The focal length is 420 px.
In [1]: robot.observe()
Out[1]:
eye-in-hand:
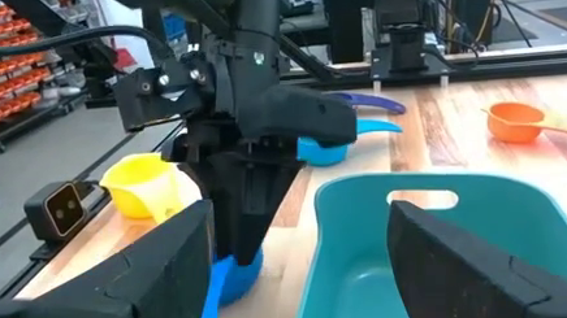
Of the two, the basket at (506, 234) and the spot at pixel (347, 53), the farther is the spot at pixel (347, 53).
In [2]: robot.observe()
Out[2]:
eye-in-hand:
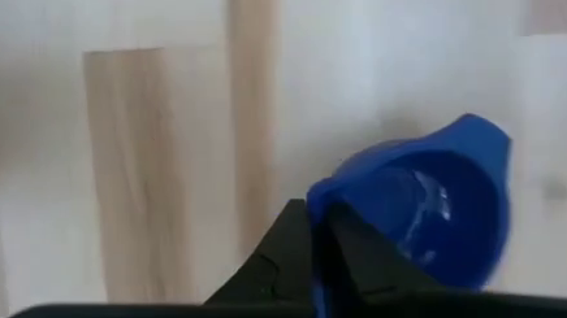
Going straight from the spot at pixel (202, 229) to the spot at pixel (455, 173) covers 8 cm.
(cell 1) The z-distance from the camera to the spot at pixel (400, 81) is 72 cm.
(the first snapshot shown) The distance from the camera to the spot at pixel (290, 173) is 28 cm.
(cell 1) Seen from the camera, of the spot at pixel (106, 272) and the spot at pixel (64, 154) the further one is the spot at pixel (64, 154).
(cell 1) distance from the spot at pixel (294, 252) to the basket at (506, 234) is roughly 16 cm
